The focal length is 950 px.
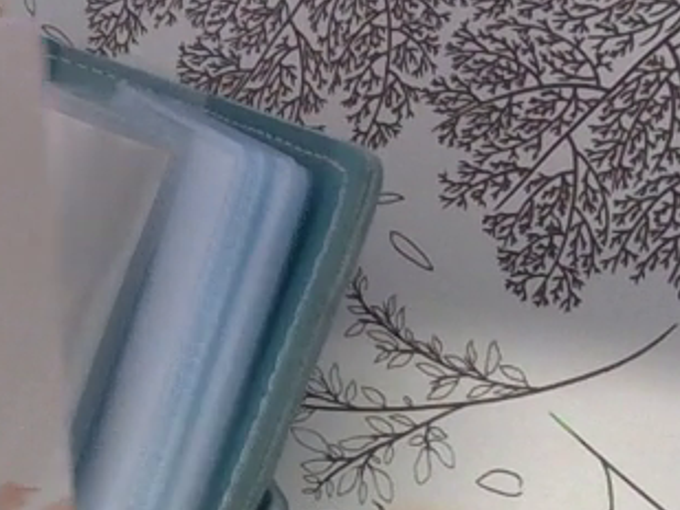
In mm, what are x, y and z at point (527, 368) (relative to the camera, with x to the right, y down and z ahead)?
(29, 17, 149)

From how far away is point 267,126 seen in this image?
0.125 m

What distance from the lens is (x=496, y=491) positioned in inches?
5.93

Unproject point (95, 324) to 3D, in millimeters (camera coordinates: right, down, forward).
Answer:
(-34, 10, 131)

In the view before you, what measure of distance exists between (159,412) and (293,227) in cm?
3.1

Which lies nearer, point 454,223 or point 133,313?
point 133,313

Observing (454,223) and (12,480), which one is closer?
(12,480)

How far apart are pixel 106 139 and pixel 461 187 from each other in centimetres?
5.7

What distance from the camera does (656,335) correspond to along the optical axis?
0.143 m

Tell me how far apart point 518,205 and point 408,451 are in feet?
0.143

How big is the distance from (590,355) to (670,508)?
0.080 feet

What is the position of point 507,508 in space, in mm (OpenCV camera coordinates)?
(26, 39, 150)

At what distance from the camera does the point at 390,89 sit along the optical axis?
0.157 metres

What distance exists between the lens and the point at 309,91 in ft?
0.533

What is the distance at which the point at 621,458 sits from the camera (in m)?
0.144

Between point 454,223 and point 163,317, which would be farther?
point 454,223

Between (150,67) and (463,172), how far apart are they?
6.3cm

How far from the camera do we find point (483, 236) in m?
0.152

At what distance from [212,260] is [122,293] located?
1.7 centimetres

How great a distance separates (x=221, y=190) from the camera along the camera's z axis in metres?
0.120

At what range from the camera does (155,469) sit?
0.124 meters
